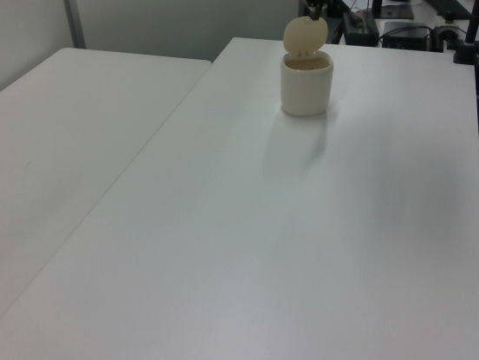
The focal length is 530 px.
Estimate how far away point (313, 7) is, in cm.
123.3
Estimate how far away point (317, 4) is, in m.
1.23
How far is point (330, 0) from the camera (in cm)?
123.0
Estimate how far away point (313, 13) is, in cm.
124.3
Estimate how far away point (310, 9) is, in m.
1.24
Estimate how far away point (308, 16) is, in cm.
125.3
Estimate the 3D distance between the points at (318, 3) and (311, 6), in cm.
1.8
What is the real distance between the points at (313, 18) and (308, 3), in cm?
5.1
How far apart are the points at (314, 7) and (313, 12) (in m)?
0.02
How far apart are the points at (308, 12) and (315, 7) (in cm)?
2.4
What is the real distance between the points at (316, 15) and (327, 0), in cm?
4.1
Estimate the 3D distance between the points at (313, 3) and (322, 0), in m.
0.02
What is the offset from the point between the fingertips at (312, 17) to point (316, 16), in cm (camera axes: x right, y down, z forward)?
0.8, 0.1, -1.1
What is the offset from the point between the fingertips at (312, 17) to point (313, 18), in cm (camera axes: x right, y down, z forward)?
-0.1, 0.6, -1.3
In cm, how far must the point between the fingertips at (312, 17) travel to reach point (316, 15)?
1.5
